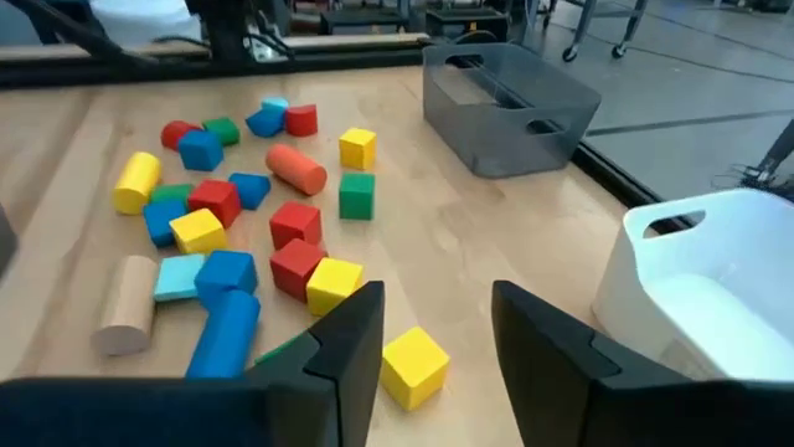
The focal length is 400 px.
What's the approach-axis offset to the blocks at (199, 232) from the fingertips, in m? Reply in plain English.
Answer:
Depth-wise, along the approach, the blocks at (199, 232) lies in front of the fingers by 0.181 m.
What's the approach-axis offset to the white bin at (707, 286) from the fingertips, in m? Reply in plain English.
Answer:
Depth-wise, along the approach, the white bin at (707, 286) lies in front of the fingers by 0.188 m.
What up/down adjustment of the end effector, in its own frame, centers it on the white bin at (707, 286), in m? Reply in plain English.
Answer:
The up/down move of the end effector in its own frame that lines it up with the white bin at (707, 286) is 0.103 m down.
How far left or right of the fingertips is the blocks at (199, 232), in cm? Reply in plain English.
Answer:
The TCP must translate sideways to align with the blocks at (199, 232), by 16.1 cm to the left.
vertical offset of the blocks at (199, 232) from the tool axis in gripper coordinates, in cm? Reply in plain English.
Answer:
The up/down offset of the blocks at (199, 232) from the tool axis, in gripper coordinates, is 5.5 cm down.
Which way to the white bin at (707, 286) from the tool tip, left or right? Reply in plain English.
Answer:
Compared with the jaws, the white bin at (707, 286) is off to the right.
